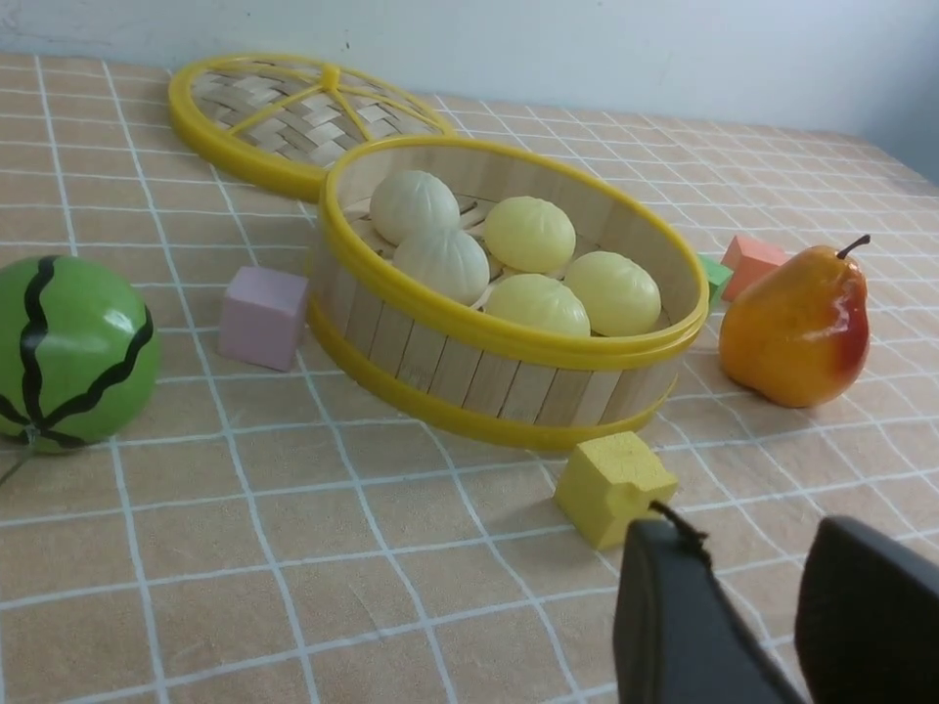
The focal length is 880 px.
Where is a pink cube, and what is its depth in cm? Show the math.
Position in the image: (266, 294)
Edge pixels: (252, 363), (273, 270)
Apparent size = √((273 − 252)² + (363 − 270)²) = 95 px
True size ≈ 4.8 cm
Distance from the camera = focal length × true size ÷ apparent size = 880 × 4.8 ÷ 95 = 44.5 cm
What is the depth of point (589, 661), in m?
0.341
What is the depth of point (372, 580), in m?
0.345
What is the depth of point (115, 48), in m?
0.693
